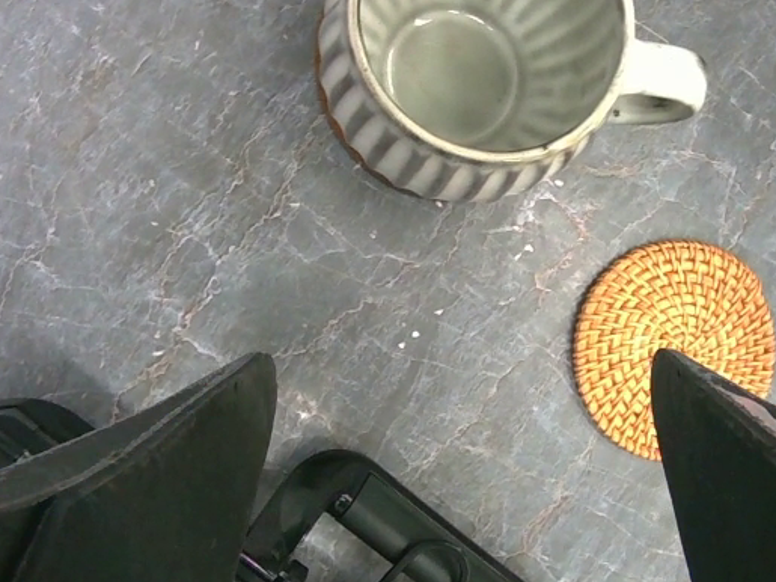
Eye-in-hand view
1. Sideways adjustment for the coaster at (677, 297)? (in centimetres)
right by 9.6 cm
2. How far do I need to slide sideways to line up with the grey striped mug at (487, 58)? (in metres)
right by 0.011 m
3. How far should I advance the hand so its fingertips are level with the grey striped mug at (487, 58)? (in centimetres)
15.8 cm
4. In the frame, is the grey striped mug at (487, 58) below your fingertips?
no
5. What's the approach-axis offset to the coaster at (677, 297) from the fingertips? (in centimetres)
9.9 cm
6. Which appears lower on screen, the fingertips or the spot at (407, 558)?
the spot at (407, 558)
